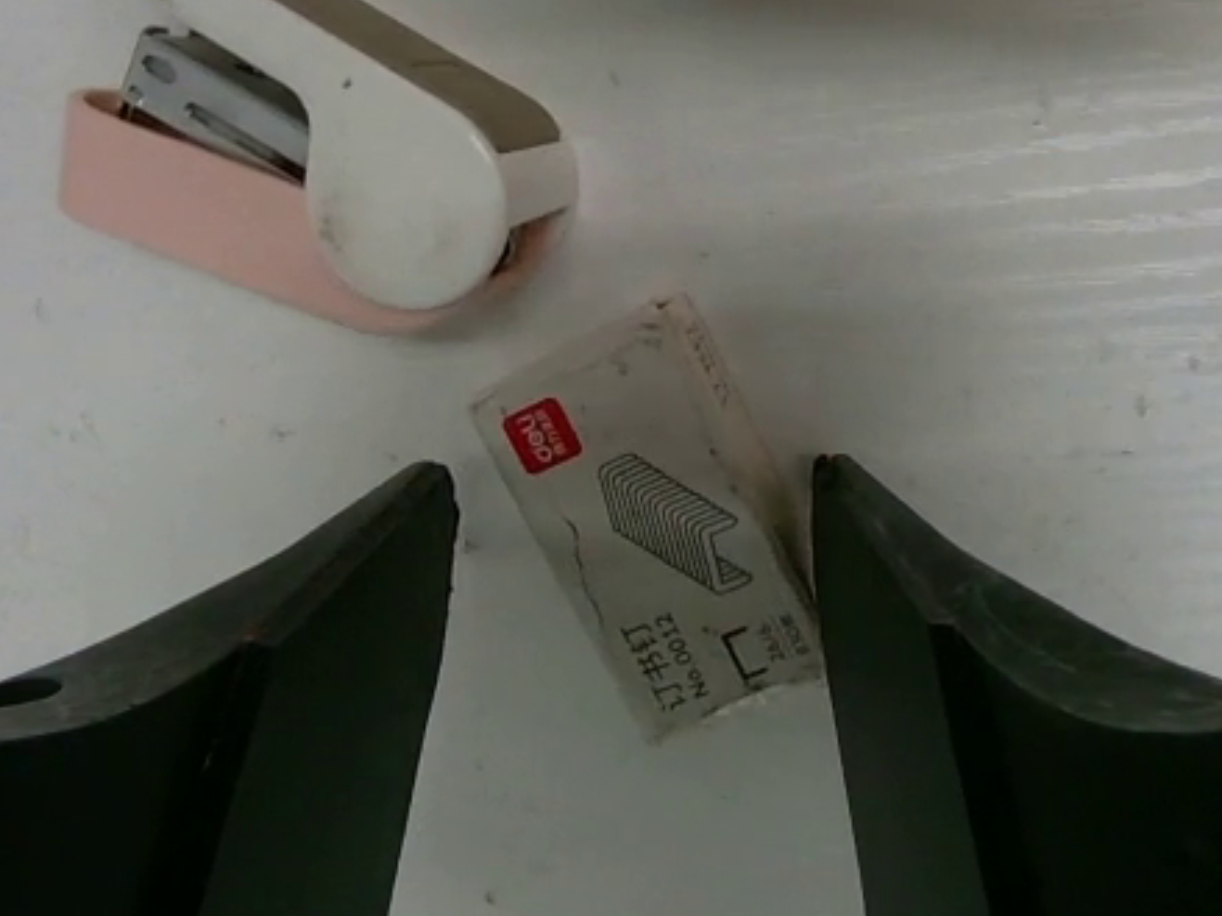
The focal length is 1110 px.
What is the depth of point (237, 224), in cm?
13.8
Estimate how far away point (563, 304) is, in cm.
15.6
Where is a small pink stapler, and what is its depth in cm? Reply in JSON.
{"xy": [377, 185], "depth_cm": 12.9}
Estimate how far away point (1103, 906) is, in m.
0.06
